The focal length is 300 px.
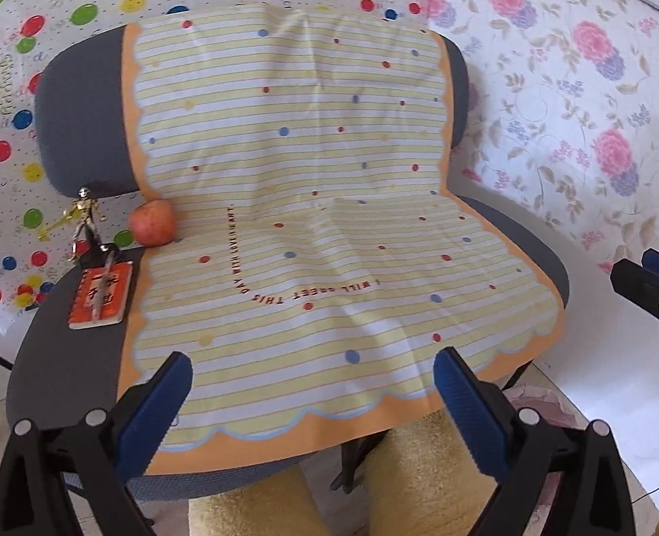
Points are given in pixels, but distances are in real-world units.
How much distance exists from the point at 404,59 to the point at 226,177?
1.264ft

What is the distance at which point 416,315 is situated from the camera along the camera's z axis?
31.6cm

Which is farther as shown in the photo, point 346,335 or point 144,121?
point 144,121

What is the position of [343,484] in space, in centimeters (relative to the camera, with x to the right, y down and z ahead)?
(3.2, 41.2, 46.9)

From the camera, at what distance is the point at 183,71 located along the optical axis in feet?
1.06

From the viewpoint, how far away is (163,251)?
1.301 feet

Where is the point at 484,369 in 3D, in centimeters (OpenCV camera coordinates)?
(17.4, 11.2, 29.1)

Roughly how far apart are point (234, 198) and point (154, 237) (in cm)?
14.2

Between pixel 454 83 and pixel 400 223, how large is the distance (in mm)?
333

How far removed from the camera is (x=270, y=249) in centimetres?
39.2

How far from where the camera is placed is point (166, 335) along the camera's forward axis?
28.1 centimetres

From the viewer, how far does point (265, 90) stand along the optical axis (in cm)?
37.1

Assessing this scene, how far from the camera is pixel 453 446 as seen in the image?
0.31 meters

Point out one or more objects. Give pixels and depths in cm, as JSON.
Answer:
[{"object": "figurine", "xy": [84, 219], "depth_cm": 32.9}, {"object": "notebook", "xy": [102, 296], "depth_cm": 29.4}, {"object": "apple", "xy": [152, 223], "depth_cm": 37.7}, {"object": "cloth", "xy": [304, 215], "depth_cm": 49.4}, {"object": "chair", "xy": [69, 352], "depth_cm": 23.4}]

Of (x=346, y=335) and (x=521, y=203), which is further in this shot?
(x=521, y=203)

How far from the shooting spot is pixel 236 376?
251mm

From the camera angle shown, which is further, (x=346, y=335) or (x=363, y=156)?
(x=363, y=156)

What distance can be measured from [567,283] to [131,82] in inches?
29.88
